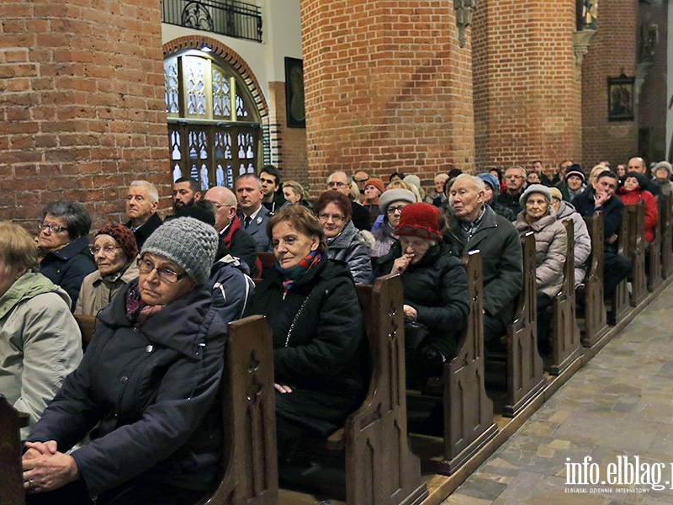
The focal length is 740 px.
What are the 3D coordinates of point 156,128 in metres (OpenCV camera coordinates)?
(-1.35, -0.93, 5.54)

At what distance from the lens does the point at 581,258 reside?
6.22m

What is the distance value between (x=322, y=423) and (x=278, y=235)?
83 cm

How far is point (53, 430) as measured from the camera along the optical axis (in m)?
2.52

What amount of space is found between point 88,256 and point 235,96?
1323 cm

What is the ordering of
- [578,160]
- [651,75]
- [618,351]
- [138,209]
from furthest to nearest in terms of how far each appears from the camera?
[651,75]
[578,160]
[618,351]
[138,209]

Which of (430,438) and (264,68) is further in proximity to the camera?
(264,68)

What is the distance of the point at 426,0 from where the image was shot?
28.3ft

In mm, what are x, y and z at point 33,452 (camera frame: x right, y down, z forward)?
(-935, 616, 2264)

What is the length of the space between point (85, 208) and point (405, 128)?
15.8ft

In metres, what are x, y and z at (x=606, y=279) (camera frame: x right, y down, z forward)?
(2.57, 0.25, 7.14)

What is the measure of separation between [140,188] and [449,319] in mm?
2365

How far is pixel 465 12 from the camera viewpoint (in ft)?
29.3

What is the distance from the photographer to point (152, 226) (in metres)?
4.79

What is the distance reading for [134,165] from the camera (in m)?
5.32

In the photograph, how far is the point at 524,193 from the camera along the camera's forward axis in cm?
600

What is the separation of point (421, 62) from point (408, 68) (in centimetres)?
17

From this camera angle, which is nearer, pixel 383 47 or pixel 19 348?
pixel 19 348

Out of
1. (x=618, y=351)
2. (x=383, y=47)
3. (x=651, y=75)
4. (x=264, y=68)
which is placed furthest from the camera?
(x=651, y=75)

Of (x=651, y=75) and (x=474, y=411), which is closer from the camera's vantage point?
(x=474, y=411)

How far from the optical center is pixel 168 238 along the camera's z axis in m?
2.55

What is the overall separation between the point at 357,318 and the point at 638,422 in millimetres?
2574

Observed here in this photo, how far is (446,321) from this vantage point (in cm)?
392
